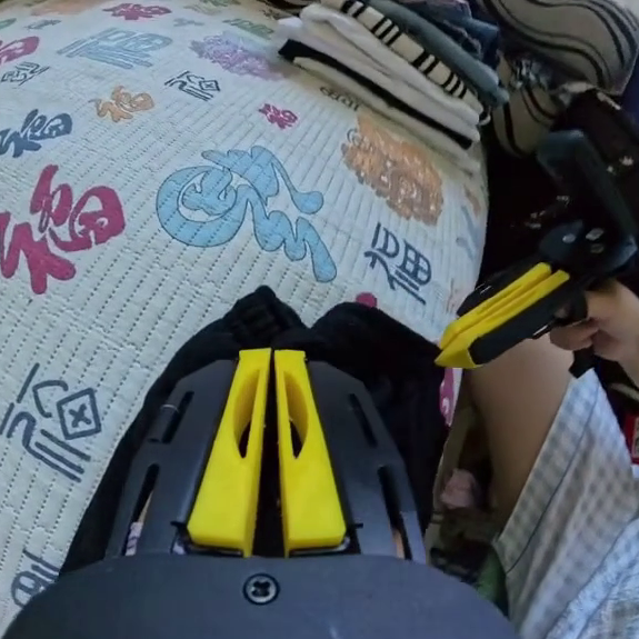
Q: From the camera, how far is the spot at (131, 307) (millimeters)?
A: 214
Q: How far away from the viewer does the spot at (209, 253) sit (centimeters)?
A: 25.9
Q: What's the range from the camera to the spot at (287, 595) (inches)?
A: 1.6
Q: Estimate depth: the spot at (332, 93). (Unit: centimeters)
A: 46.9
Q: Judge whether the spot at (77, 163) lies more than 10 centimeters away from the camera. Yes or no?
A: Yes
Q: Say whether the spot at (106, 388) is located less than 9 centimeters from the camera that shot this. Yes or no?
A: No
